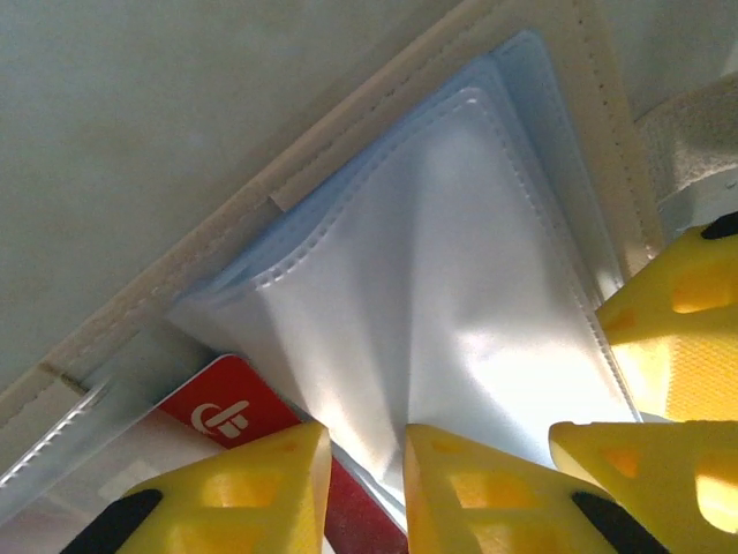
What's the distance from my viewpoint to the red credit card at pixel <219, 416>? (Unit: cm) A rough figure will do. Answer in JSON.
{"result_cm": 8}
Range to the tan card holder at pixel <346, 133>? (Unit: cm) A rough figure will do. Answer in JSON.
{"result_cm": 7}
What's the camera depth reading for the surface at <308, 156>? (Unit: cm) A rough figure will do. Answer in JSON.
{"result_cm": 7}
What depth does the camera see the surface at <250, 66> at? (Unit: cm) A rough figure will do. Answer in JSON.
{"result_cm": 6}
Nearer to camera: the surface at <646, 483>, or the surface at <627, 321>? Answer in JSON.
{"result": "surface at <646, 483>"}
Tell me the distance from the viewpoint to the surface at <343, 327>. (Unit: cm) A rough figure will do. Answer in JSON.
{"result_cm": 8}
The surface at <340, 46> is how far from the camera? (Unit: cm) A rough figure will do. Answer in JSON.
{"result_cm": 7}
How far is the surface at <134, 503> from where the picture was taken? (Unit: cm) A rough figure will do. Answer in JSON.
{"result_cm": 6}
